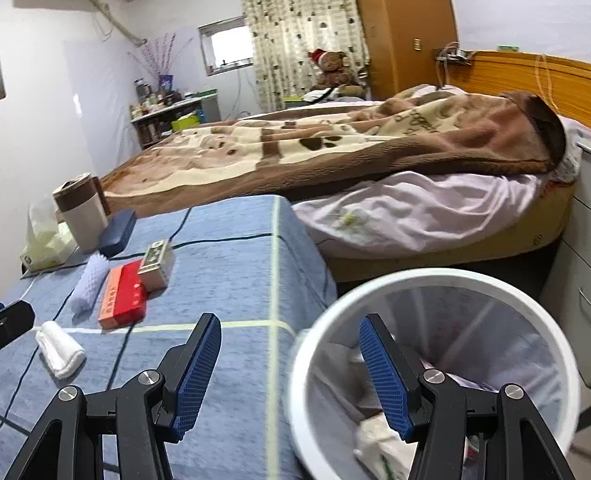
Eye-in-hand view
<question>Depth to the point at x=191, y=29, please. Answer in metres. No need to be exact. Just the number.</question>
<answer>2.08</answer>
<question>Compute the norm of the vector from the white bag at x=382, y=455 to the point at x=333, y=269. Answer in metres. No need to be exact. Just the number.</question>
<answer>0.46</answer>
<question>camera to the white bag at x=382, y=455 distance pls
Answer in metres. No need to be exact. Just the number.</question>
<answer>0.17</answer>
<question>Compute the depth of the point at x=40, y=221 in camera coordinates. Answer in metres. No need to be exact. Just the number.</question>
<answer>0.40</answer>
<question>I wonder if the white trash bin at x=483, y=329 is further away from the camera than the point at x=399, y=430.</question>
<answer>Yes</answer>
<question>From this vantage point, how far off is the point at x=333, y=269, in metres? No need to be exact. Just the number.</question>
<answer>0.61</answer>
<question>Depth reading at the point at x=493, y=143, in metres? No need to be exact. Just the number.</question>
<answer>0.62</answer>
